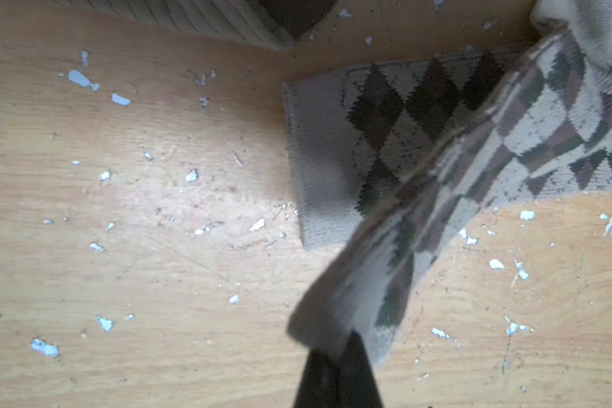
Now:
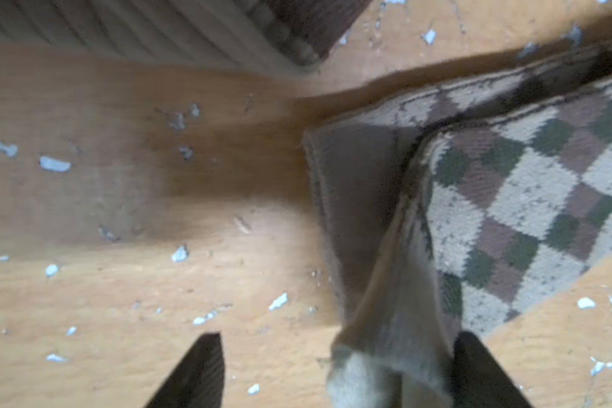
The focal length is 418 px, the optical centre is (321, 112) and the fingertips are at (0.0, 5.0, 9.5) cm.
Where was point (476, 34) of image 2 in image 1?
[399, 41]
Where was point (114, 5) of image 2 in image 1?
out of view
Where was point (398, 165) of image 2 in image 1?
[346, 116]
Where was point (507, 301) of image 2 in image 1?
[432, 250]
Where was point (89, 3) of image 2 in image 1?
out of view
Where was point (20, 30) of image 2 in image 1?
[121, 7]
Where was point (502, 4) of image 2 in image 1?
[416, 23]
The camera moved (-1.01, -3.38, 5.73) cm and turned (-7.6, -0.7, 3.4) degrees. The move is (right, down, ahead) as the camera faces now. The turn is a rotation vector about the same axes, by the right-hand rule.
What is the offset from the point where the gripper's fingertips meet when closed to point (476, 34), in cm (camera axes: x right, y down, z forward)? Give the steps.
Same point in image 1: (399, 41)
Lens distortion: small
Without the rotation = (399, 41) rotated by (7.6, 0.7, -3.4) degrees = (401, -23)
Shift in x = 401 - 476 = -75 px
Pixels from centre = 401 - 321 = 80 px
Depth = (focal length * move right - pixels from centre * move ahead) / shift = (418 * (-1.01) - 80 * 5.73) / (-75) = (-422.18 - 458.4) / (-75) = -880.58 / (-75) = 11.7 cm
Right of the camera ~ 4.3 cm
Down from the camera ~ -2.0 cm
From the fingertips = (right, down, depth) - fingertips = (4.3, -2.0, 11.7) - (0.0, 5.0, 9.5) = (4.3, -7.0, 2.2) cm
If I closed now, would that point be between the fingertips? no
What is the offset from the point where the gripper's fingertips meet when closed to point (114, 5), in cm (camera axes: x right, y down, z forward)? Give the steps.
Same point in image 1: out of view, so can't triangulate
Depth by eye ~ 8.5 cm
Right of the camera ~ -4.2 cm
Down from the camera ~ -2.0 cm
From the fingertips = (right, down, depth) - fingertips = (-4.2, -2.0, 8.5) - (0.0, 5.0, 9.5) = (-4.2, -7.0, -1.0) cm
If I closed now, would that point be between the fingertips? no
